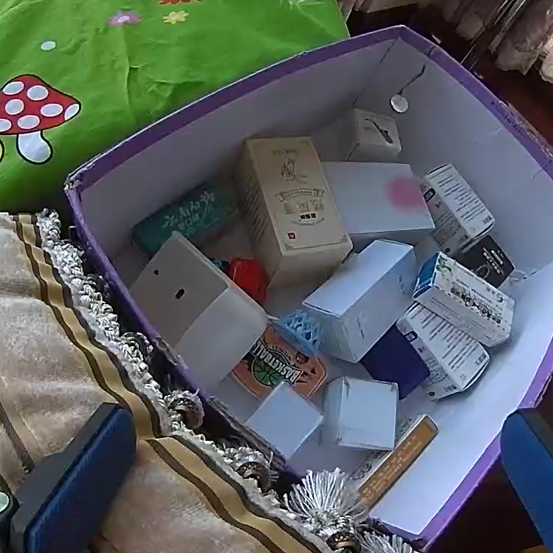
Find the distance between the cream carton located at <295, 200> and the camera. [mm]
303

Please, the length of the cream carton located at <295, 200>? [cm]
11

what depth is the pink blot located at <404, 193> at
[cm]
36

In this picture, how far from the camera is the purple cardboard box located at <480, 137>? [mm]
363

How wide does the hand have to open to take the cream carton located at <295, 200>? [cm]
6

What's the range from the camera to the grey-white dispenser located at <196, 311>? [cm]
26

